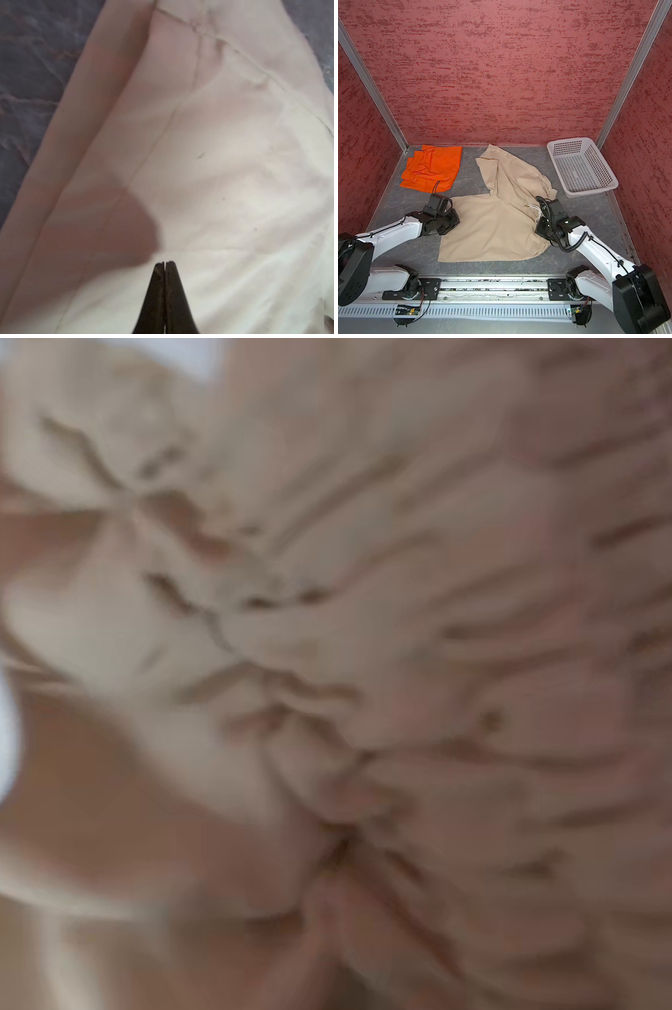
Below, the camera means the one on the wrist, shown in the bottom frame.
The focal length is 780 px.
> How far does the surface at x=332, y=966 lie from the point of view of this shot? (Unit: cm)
~11.5 cm.
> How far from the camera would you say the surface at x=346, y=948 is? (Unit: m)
~0.113 m.
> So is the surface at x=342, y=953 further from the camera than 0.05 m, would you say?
Yes.
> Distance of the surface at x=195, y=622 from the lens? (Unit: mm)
~104 mm.
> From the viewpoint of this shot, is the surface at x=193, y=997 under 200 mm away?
Yes.
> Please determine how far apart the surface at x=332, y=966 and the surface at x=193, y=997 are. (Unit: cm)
~2.0 cm.
